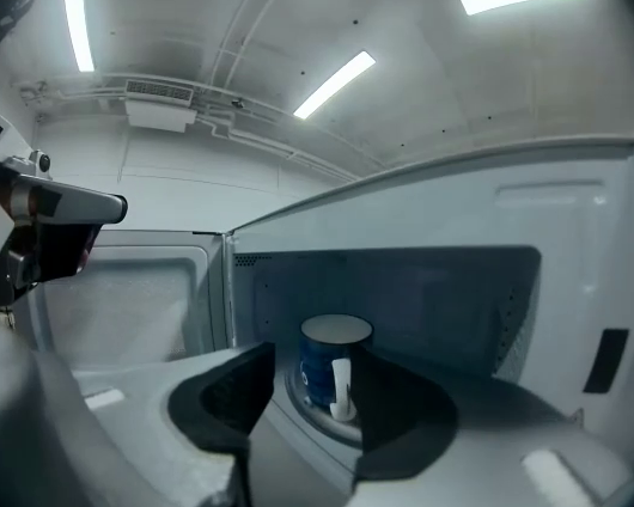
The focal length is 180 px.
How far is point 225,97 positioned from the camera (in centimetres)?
203.8

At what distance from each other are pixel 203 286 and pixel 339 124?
14.442 feet

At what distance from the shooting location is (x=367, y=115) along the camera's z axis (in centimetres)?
312.8

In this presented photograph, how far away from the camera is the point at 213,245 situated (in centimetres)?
24.0

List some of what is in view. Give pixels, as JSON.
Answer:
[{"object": "round turntable", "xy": [327, 422]}, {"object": "cup", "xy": [327, 362]}]

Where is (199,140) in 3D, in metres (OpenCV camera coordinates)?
(-1.984, -1.938, 2.431)

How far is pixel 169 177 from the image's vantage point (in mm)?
2192

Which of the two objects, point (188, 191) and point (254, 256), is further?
point (188, 191)

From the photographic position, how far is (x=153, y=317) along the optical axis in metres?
0.195

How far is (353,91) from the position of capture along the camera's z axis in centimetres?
251.1

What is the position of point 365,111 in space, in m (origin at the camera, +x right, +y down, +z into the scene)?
(0.992, -2.833, 3.029)

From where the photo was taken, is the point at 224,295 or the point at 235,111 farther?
the point at 235,111

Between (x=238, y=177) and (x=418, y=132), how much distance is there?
408.2 cm

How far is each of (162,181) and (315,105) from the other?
248.3 cm

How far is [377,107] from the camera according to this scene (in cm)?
286.6

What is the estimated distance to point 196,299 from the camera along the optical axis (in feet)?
0.752

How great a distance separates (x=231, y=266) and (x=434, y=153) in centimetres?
586.6

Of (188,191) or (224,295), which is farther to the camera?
(188,191)
